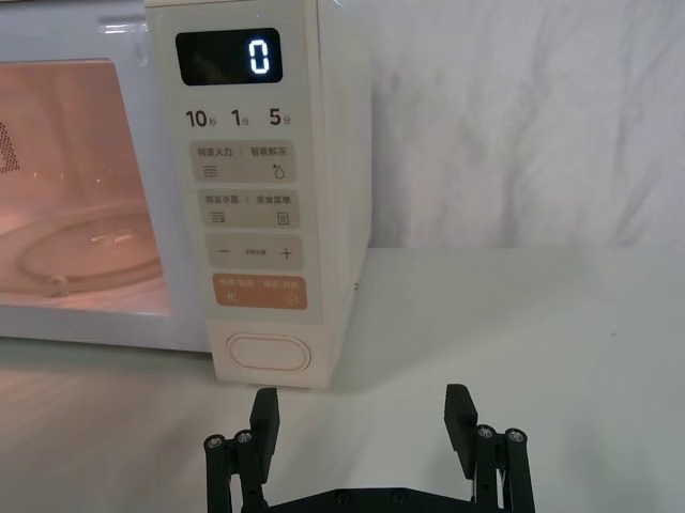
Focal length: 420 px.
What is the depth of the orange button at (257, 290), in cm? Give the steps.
Real span ≈ 5.8 cm
Edges: (215, 289), (307, 293)
Apparent span = √((307 − 215)² + (293 − 289)²) = 92 px
Distance from the camera = focal length × real span ÷ apparent span = 420 × 5.8 ÷ 92 = 26.5 cm
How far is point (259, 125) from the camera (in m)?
0.215
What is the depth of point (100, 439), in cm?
26.7
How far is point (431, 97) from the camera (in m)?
0.526
